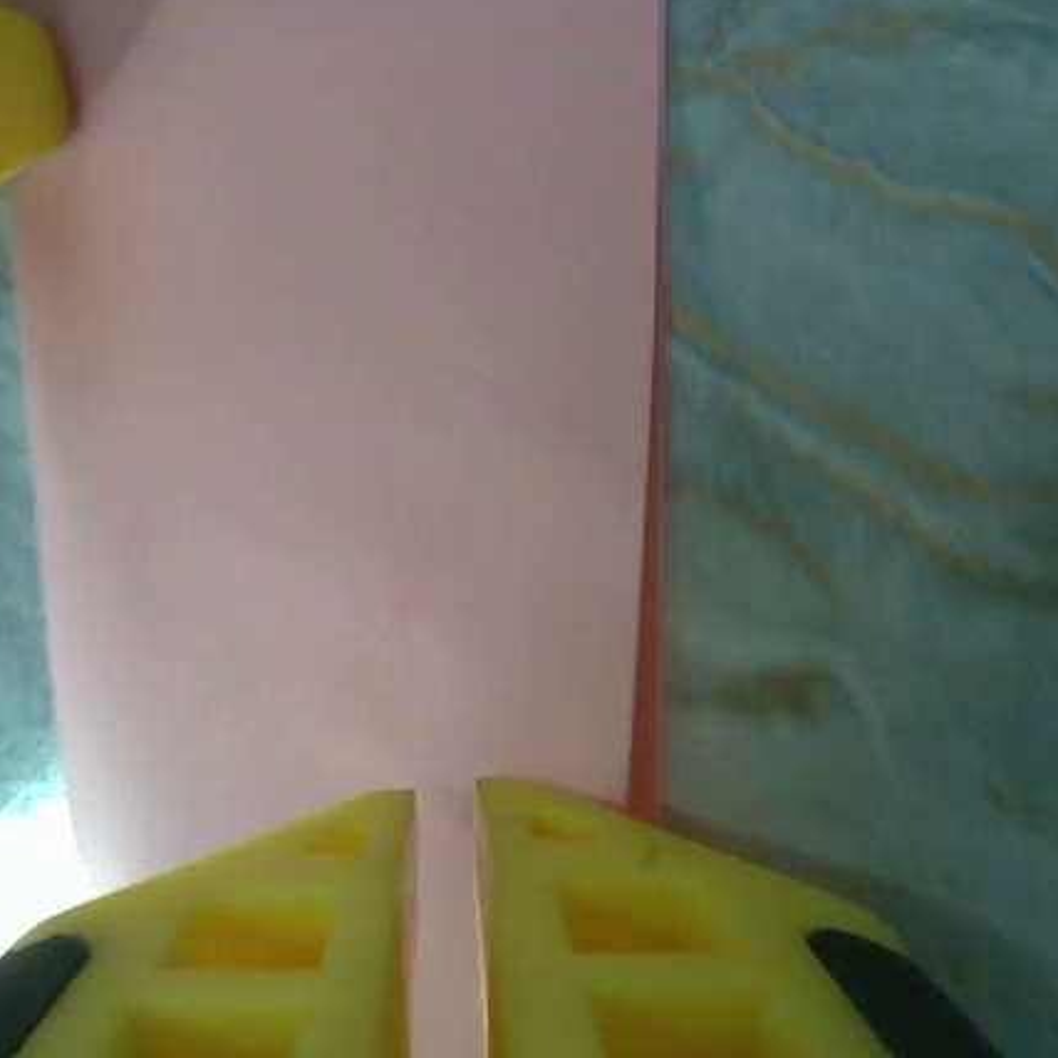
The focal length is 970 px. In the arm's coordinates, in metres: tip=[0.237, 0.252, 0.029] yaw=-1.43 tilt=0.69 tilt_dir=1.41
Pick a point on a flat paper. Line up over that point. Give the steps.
Flat paper: at (335, 365)
Going straight down, the gripper lands at: (528, 765)
Gap right in the image ≈ -0.024 m
Gap up in the image ≈ 0.043 m
Image right, in the arm's axes = (cos(yaw), sin(yaw)) = (cos(-1.43), sin(-1.43)) = (0.140, -0.990)
Image up, in the arm's axes = (-sin(yaw), cos(yaw)) = (0.990, 0.140)
Move = gap right × image right + gap up × image up = -0.024 × (0.140, -0.990) + 0.043 × (0.990, 0.140) = (0.039, 0.030) m
Target = tip + move = (0.237, 0.252) + (0.039, 0.030) = (0.276, 0.282) m
Length of the move = √(0.039² + 0.030²) = 0.049 m
Lined up before moving (within 0.02 m)? 0.049 ≥ 0.02, so no
